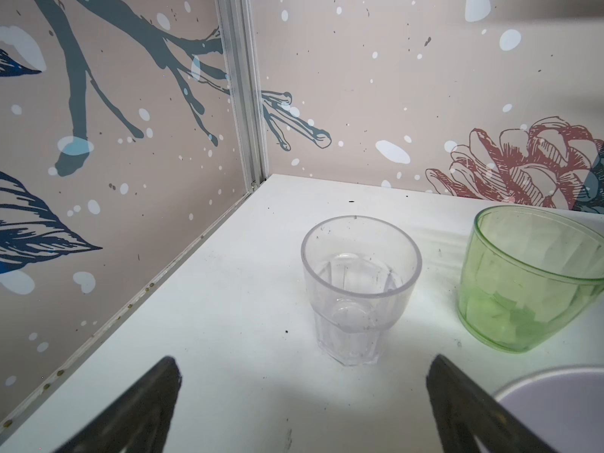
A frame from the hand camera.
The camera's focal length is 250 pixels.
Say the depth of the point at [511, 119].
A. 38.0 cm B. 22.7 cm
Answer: A
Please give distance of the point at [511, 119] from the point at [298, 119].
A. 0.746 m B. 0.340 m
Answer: B
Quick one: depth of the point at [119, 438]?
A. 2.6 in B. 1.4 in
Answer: A
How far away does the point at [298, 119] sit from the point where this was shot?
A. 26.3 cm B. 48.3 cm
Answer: B
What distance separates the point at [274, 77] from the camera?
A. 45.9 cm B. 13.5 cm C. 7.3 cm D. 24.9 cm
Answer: A
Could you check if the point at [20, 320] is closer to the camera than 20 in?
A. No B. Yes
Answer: B
